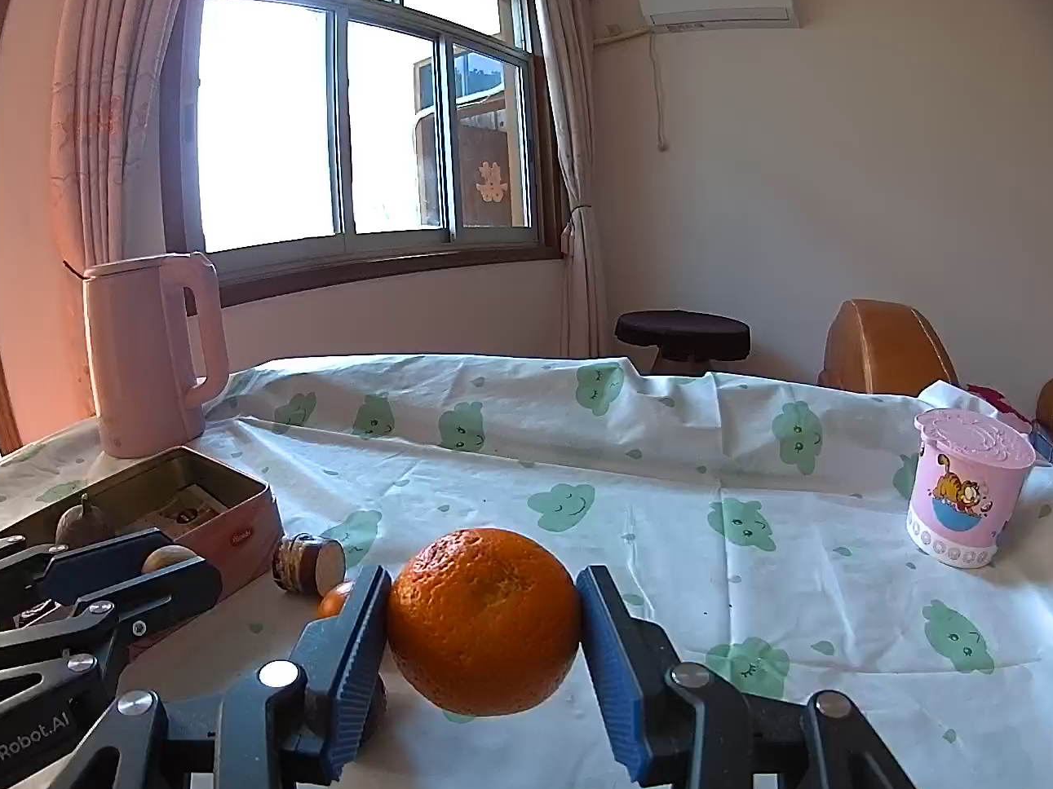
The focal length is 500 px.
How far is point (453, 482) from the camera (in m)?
0.376
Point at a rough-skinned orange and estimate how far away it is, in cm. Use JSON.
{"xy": [484, 606], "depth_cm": 9.9}
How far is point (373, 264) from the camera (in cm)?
151.2
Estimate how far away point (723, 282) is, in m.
2.128
